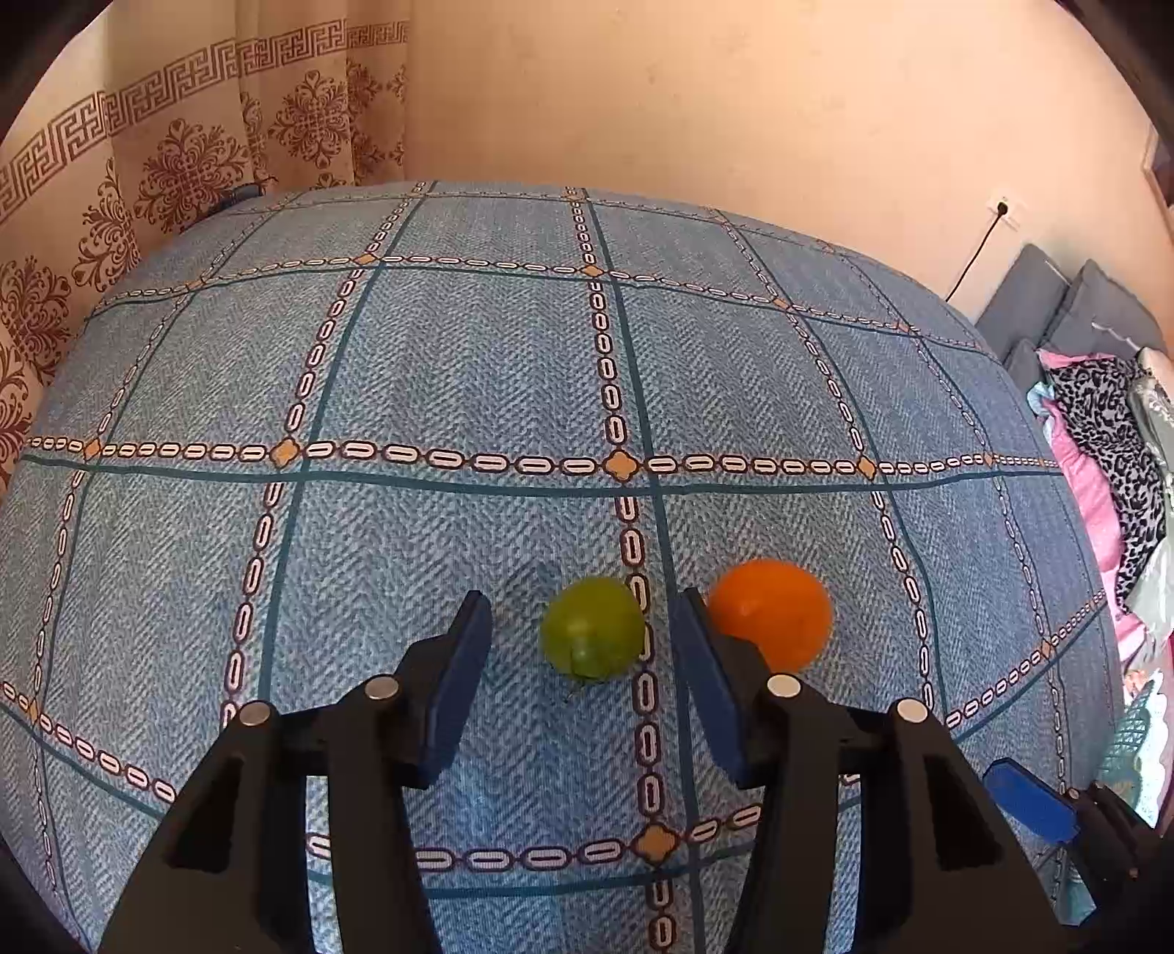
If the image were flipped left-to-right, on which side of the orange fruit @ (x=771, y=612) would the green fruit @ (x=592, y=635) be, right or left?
right
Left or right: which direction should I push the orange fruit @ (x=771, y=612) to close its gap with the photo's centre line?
left
